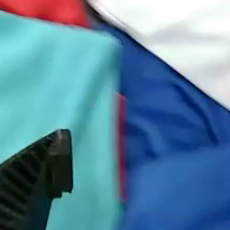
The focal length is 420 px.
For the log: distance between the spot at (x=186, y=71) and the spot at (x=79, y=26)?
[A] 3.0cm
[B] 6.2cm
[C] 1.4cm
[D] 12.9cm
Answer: [B]
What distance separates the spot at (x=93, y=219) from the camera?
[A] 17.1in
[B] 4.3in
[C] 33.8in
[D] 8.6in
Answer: [D]
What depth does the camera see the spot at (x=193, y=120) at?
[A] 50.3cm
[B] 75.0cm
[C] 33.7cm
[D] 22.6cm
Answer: [D]
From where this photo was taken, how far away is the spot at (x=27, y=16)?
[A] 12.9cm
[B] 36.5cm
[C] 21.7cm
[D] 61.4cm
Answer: [C]
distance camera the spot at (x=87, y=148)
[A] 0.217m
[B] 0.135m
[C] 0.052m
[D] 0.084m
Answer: [A]
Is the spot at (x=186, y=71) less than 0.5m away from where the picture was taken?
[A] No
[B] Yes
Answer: [B]
